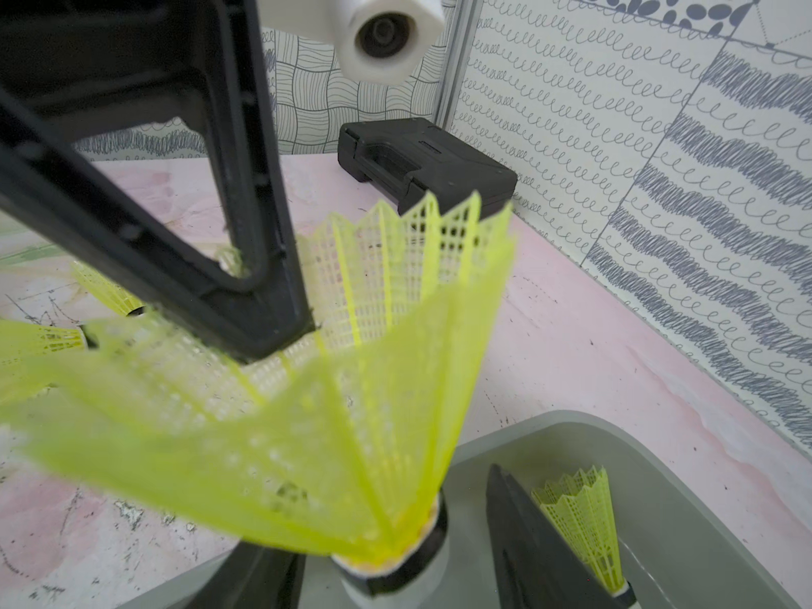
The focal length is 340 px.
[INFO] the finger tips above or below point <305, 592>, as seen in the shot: above
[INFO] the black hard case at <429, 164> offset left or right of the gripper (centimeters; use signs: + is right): 4
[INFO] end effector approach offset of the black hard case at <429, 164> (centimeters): 44
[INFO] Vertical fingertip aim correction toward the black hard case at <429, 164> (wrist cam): up
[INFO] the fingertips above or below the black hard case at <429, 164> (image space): below
